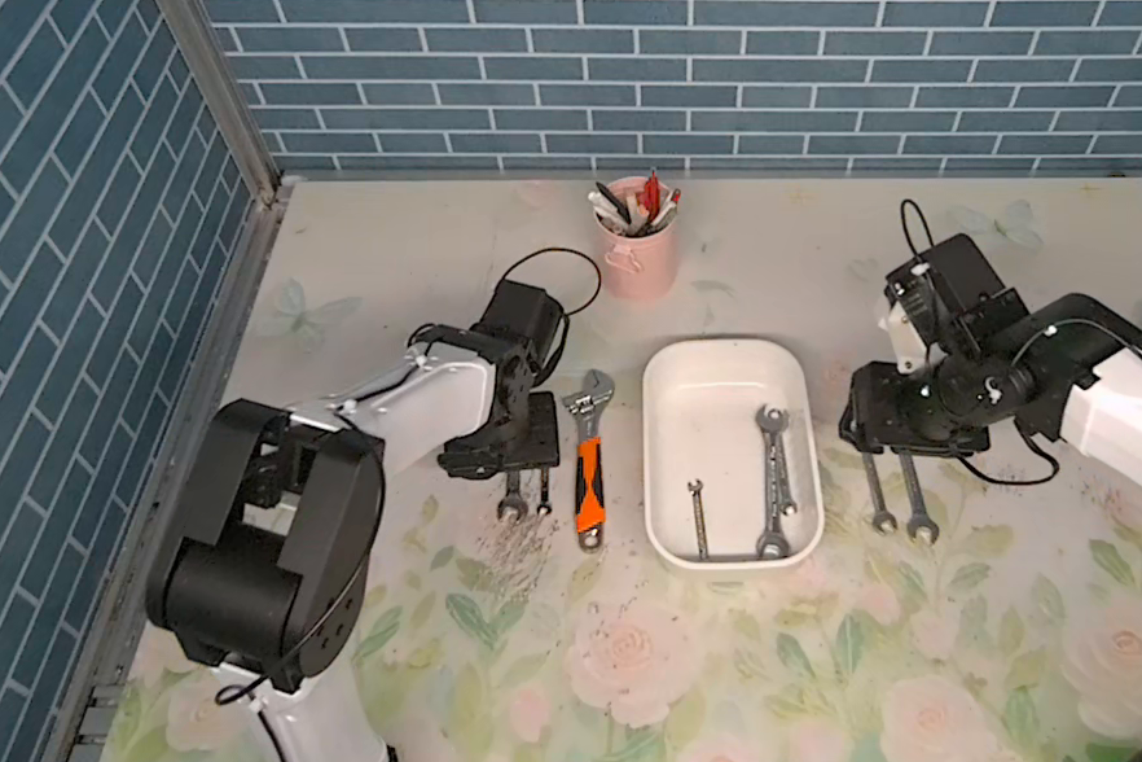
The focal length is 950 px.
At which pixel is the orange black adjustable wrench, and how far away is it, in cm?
(597, 389), 101.9 cm
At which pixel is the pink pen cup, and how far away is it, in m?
(629, 267), 1.040 m
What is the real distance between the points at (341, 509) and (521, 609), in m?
0.435
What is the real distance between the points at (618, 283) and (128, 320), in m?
0.506
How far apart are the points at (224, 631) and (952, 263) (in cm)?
48.2
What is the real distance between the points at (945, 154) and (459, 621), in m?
0.821
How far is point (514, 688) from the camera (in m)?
0.838
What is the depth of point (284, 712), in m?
0.536
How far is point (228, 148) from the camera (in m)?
1.189
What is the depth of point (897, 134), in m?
1.221
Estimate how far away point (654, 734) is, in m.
0.812
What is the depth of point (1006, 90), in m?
1.167
